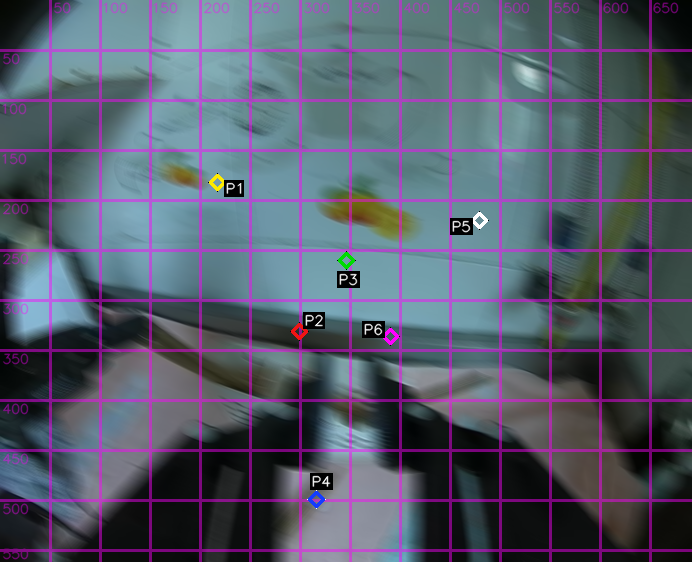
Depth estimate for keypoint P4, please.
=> 0.253m
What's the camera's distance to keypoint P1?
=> 0.281m
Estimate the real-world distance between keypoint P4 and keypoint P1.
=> 0.407m
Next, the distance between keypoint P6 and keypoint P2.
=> 0.123m
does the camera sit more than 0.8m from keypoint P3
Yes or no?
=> no
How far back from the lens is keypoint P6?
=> 0.348m
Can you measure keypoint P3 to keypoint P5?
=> 0.162m
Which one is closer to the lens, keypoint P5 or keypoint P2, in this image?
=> keypoint P5
